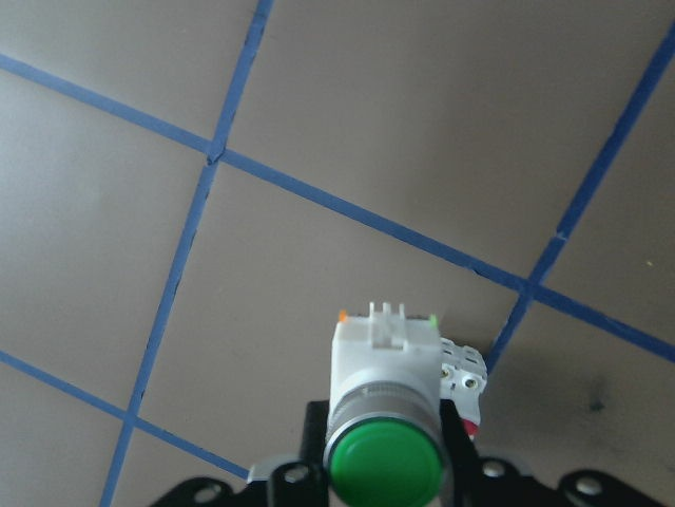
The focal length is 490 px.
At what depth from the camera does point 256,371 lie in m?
0.378

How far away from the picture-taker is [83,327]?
1.310ft

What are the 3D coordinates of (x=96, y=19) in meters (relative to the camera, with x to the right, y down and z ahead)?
(-0.174, -0.162, 0.341)

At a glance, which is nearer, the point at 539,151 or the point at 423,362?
the point at 423,362

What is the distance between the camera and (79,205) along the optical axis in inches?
14.78

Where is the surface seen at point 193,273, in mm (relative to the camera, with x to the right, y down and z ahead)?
(-114, 17, 370)

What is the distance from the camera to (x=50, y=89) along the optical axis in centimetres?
35.9

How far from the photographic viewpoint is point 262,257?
0.357m

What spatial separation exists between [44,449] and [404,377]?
1.455 ft

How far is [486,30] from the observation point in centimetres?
29.7

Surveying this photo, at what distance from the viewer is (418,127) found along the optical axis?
31.7 centimetres

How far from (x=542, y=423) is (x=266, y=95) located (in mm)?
299

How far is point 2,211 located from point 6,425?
0.197 metres

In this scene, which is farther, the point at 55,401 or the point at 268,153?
the point at 55,401

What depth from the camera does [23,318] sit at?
0.408 metres

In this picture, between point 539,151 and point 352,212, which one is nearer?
point 539,151
